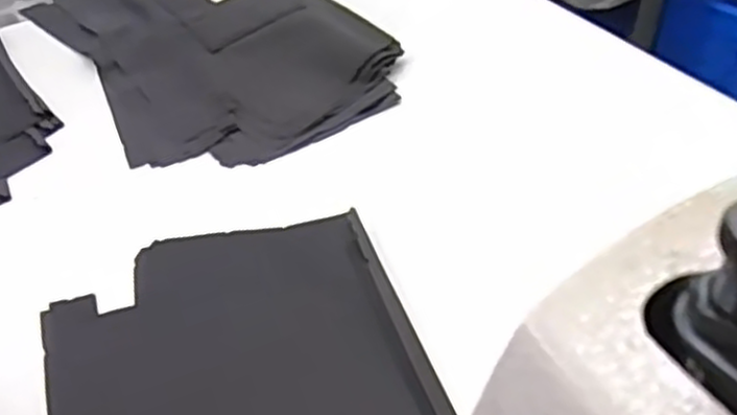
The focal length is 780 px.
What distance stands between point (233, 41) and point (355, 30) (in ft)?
0.285

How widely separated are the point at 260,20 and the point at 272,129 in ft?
0.340

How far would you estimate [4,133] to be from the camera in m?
0.472

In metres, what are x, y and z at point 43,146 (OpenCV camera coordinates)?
(-0.207, -0.037, 0.468)

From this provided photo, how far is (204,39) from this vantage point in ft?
1.731

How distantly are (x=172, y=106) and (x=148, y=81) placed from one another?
1.39 inches

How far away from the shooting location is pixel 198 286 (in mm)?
385

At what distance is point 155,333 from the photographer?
37.1 centimetres

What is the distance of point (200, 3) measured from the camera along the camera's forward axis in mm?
553

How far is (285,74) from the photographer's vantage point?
20.15 inches

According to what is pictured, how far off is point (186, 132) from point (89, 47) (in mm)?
130

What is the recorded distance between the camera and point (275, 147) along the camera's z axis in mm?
473

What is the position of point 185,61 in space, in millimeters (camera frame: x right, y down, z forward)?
(-126, -100, 515)

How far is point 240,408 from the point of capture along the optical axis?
362 millimetres

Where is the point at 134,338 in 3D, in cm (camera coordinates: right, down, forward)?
(-11.4, 6.3, 37.1)

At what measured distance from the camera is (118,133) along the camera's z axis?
1.612 feet
